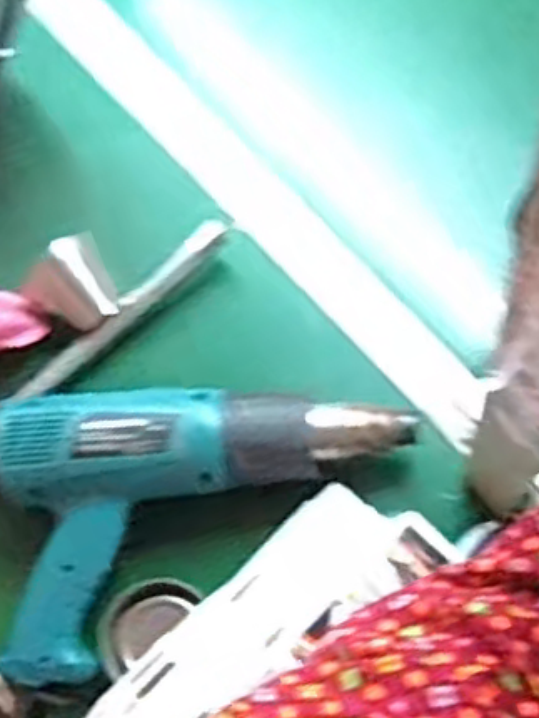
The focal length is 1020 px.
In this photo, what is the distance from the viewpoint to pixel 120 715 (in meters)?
0.626

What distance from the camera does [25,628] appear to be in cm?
64.3

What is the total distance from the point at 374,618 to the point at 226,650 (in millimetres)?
251

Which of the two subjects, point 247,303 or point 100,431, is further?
point 247,303

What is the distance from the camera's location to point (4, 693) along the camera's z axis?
2.162 ft

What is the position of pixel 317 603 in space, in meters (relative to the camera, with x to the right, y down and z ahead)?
(0.029, 0.148, 0.604)

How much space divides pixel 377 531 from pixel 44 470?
0.208 meters

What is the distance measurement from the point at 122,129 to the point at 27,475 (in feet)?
0.959

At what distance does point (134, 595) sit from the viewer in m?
0.641

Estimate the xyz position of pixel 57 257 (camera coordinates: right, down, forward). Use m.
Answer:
(-0.143, -0.066, 0.717)

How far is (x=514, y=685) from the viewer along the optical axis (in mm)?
335

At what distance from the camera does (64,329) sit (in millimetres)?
742

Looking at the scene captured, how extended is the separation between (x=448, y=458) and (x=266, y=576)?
0.149 m

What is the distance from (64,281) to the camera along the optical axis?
0.719 meters

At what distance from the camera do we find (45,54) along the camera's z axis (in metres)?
0.809

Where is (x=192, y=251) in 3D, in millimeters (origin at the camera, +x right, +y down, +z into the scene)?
(-52, -72, 727)

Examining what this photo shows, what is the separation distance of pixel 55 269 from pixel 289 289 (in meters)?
0.160

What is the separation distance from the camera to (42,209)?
0.790m

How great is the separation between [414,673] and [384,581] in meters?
0.278
